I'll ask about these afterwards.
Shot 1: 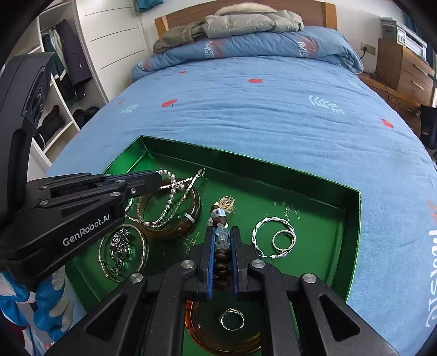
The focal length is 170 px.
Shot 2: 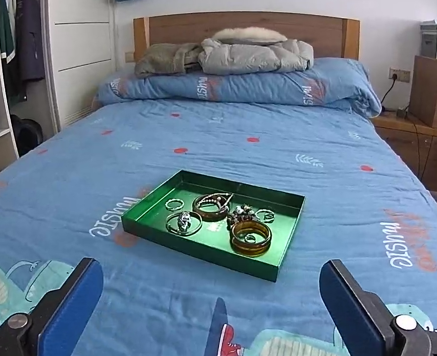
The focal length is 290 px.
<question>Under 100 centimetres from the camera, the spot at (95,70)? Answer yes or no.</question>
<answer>no</answer>
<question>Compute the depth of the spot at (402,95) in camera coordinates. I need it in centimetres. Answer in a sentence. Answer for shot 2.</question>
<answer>It's about 172.1 centimetres away.</answer>
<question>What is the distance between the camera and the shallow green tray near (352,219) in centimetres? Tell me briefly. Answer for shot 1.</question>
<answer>About 11.6 centimetres.</answer>
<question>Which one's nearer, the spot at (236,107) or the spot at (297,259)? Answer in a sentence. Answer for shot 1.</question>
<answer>The spot at (297,259) is in front.</answer>
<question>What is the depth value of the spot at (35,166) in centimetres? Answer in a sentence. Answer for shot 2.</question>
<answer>It's 81.3 centimetres away.</answer>
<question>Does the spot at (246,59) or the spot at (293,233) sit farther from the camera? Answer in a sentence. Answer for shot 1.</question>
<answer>The spot at (246,59) lies farther out.</answer>
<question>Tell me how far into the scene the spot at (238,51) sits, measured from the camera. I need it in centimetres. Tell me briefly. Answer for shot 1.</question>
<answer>72.1 centimetres from the camera.</answer>
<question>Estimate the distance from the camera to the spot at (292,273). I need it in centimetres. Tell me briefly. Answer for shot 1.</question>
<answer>About 12.1 centimetres from the camera.</answer>
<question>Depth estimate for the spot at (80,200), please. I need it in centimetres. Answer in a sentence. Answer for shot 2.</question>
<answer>That's 62.6 centimetres.</answer>
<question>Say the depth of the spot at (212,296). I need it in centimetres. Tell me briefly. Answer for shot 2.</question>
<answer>Looks like 39.3 centimetres.</answer>
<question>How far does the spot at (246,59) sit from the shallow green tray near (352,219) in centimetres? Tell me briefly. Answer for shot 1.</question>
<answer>roughly 86.9 centimetres</answer>
